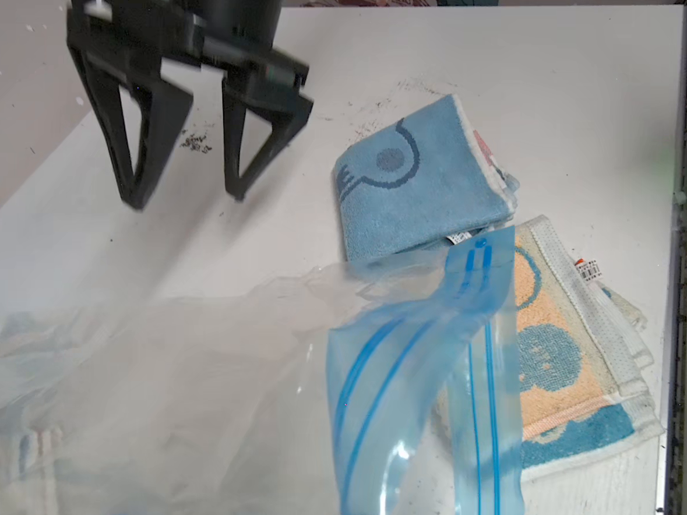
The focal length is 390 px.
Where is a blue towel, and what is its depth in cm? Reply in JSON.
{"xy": [423, 185], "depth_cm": 34.1}
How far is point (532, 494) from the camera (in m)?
0.238
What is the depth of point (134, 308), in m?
0.369
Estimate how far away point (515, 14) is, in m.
0.471
